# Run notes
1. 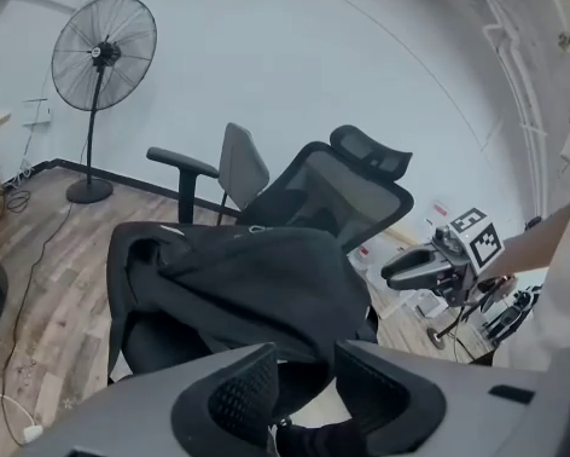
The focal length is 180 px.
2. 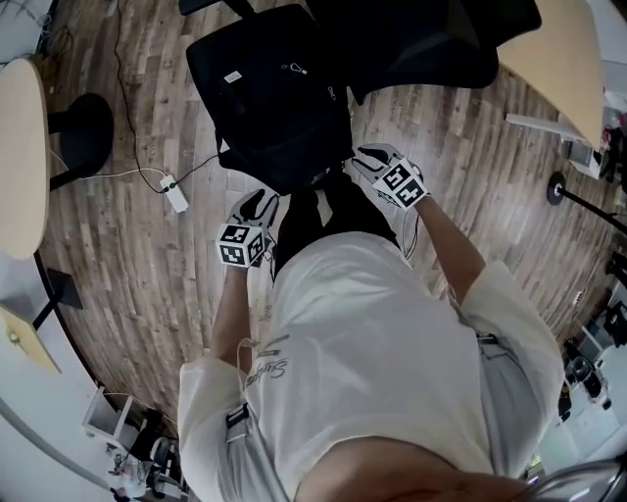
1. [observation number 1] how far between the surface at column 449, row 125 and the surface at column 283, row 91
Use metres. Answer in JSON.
{"value_m": 1.74}
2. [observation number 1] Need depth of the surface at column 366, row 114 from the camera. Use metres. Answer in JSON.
{"value_m": 1.36}
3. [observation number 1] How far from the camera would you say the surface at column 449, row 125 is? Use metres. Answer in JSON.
{"value_m": 1.38}
